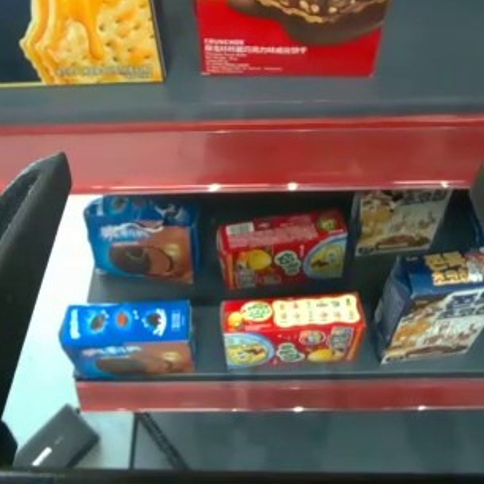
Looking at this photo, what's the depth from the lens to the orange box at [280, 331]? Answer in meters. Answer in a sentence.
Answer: Along the camera's viewing axis, the orange box at [280, 331] is 0.522m out.
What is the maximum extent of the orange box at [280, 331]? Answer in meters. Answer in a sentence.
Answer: Tip to tip, the orange box at [280, 331] measures about 0.141m.
